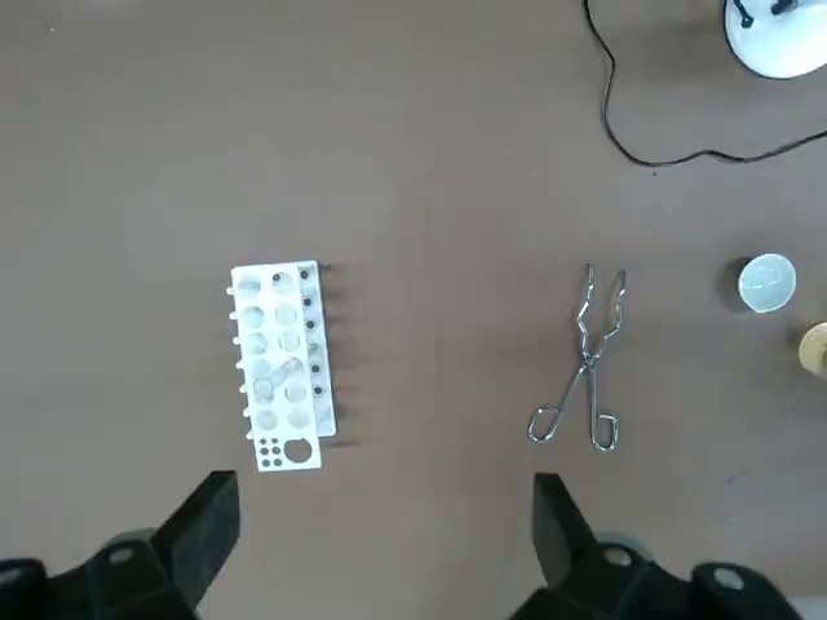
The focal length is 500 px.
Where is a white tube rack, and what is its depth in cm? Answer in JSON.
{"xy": [278, 367], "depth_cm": 52.7}
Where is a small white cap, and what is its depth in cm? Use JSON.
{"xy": [766, 283], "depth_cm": 57.6}
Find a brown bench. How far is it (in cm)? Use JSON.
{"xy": [427, 154], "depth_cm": 58.2}
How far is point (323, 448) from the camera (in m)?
0.644
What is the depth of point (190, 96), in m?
0.577
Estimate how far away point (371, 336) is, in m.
0.618
